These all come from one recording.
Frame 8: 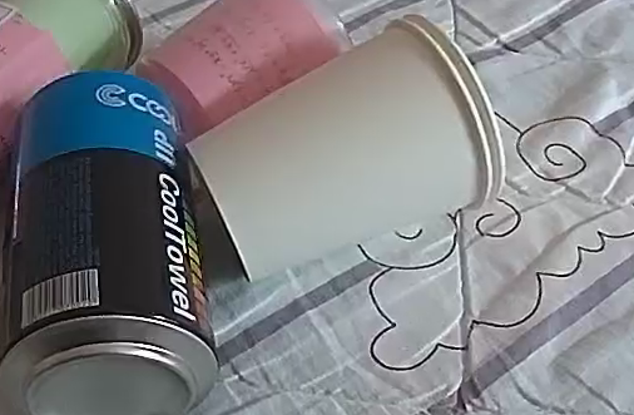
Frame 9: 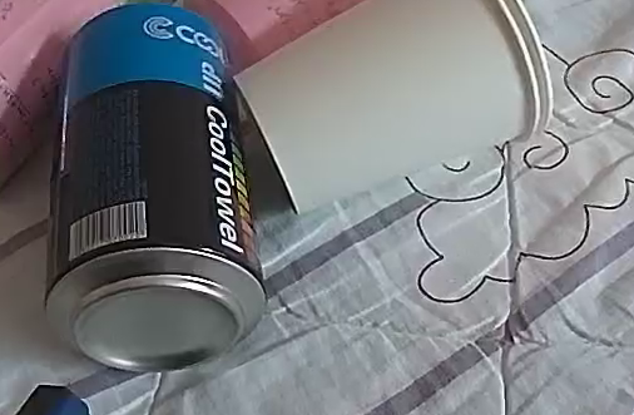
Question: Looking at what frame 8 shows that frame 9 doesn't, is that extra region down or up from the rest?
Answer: up

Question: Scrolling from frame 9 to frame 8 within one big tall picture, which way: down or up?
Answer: up

